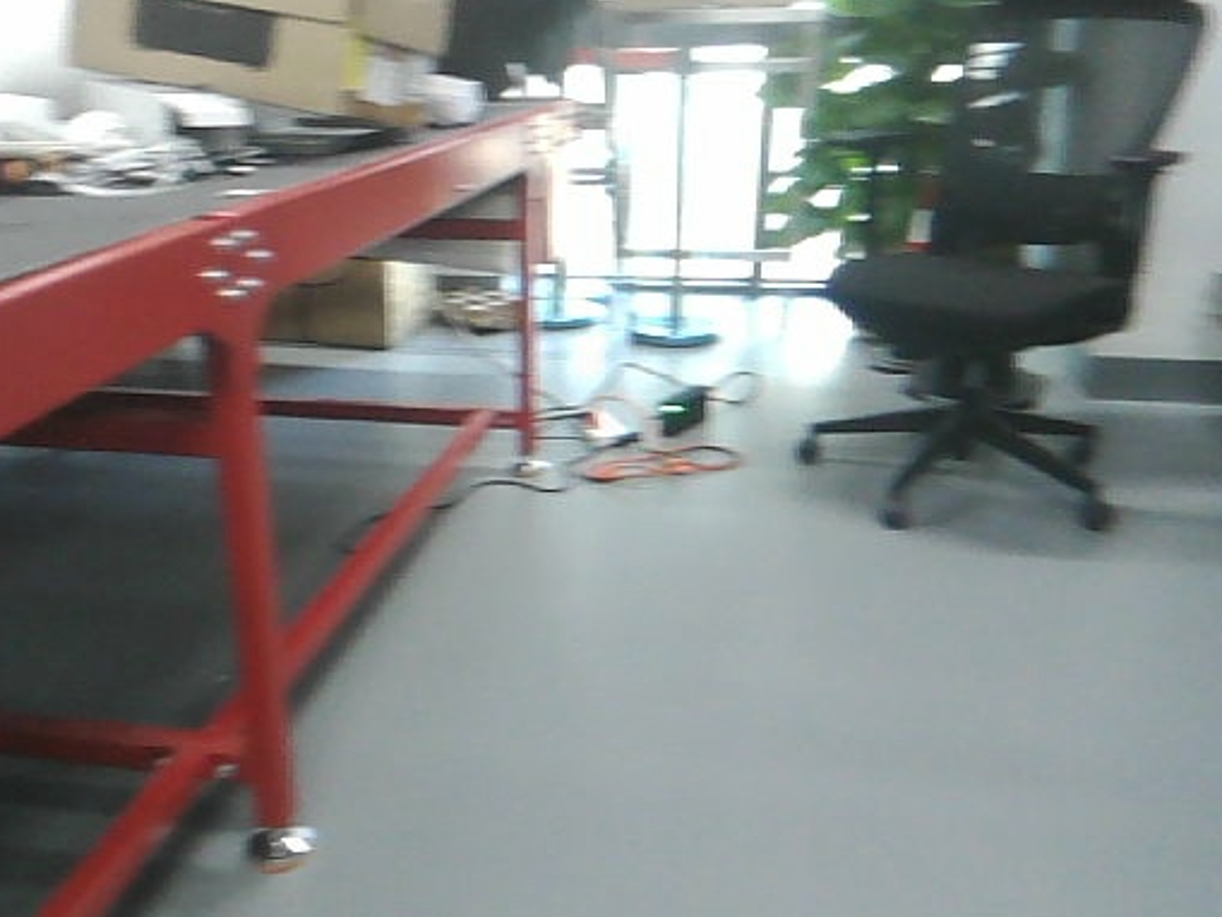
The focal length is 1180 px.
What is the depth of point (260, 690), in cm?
136.6
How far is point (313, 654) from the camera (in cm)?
170.6
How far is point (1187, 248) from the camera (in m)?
2.866
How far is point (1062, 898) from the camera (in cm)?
141.0
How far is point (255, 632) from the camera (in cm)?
134.2
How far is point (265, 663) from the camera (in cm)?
136.0
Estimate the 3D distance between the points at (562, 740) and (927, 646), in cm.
67.7
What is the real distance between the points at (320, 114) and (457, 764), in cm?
94.6
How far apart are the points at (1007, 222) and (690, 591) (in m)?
1.135
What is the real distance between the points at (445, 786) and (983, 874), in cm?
71.5
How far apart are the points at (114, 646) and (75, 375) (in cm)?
118.2
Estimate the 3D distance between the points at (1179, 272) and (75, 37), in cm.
248.7
